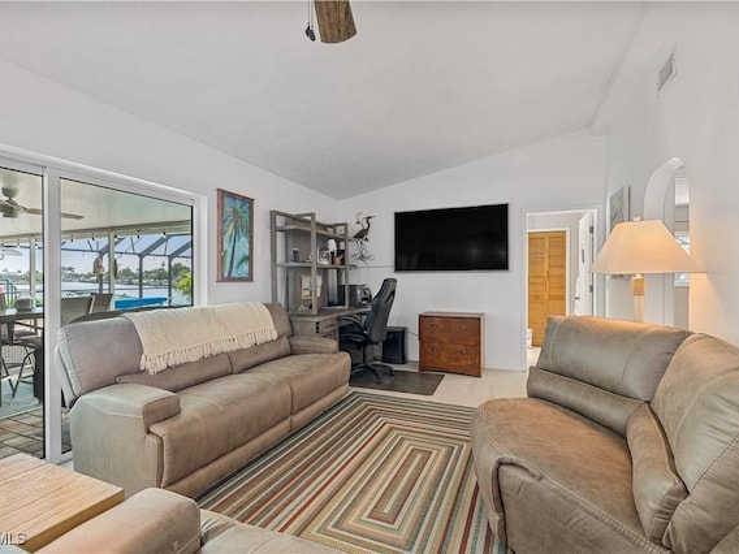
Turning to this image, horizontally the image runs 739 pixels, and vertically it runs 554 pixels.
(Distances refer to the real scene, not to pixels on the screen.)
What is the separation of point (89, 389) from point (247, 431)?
34.4 inches

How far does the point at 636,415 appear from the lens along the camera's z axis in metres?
1.66

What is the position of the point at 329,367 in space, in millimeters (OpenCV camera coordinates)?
(-330, 739, 3135)

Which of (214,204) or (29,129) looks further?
(214,204)

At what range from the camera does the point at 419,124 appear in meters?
3.49

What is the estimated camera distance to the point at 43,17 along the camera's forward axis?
1673mm

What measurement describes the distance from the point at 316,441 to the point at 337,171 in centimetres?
291

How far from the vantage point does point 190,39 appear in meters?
1.94

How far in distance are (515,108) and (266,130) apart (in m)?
2.20

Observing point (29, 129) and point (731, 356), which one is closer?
point (731, 356)

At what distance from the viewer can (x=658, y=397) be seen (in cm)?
158

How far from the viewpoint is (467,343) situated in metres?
4.43

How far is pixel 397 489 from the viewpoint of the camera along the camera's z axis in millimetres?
2087

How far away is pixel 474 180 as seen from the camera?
191 inches

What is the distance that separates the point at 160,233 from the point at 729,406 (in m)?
3.40

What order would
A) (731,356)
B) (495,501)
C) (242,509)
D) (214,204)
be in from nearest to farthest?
(731,356)
(495,501)
(242,509)
(214,204)

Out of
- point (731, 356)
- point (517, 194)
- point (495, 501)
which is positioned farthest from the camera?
point (517, 194)

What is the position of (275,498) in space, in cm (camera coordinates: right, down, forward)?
(-50, 116, 199)

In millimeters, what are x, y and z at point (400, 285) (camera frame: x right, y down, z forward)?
(404, 114, 5231)

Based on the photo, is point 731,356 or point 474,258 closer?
point 731,356

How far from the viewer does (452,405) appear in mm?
3461

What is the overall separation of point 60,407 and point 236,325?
1.20 metres

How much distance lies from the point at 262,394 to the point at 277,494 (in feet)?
1.88
